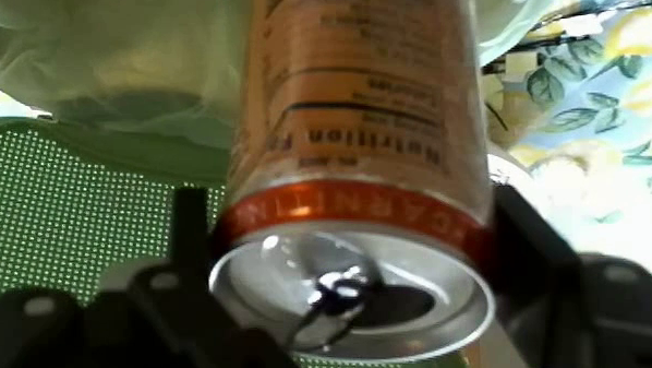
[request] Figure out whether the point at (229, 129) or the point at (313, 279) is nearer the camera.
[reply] The point at (313, 279)
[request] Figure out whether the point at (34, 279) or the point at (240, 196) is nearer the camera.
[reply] The point at (240, 196)
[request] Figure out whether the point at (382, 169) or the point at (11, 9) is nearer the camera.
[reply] The point at (382, 169)
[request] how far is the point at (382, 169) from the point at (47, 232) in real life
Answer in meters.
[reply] 0.239m
